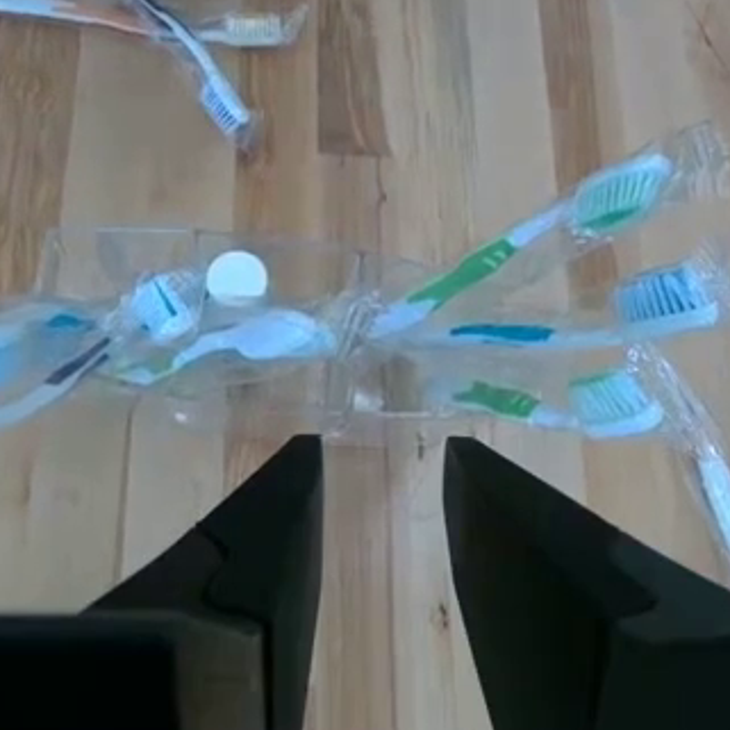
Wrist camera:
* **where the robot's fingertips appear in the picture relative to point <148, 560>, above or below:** above
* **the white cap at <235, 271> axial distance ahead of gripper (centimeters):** 17
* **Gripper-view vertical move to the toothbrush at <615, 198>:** up
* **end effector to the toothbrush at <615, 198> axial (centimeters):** 11
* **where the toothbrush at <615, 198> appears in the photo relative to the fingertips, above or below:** above
